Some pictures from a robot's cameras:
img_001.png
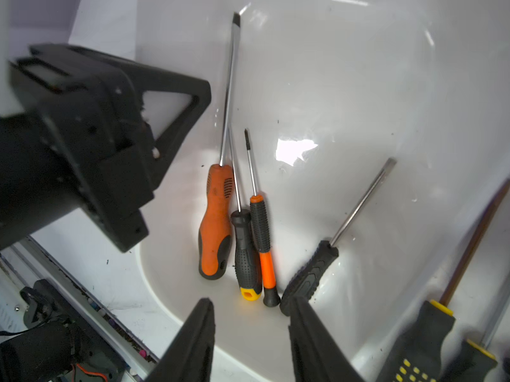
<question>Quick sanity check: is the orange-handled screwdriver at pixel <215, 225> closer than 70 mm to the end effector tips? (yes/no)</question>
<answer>no</answer>
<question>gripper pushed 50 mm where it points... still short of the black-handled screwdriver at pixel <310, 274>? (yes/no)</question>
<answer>yes</answer>
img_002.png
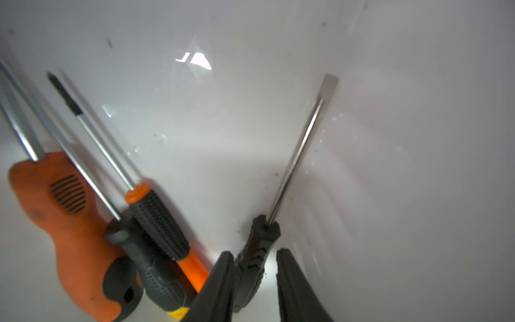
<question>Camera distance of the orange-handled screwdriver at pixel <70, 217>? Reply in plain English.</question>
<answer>The camera is 86 mm from the orange-handled screwdriver at pixel <70, 217>.</answer>
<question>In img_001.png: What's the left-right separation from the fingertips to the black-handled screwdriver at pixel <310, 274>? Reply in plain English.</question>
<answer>Roughly 48 mm right for the black-handled screwdriver at pixel <310, 274>.</answer>
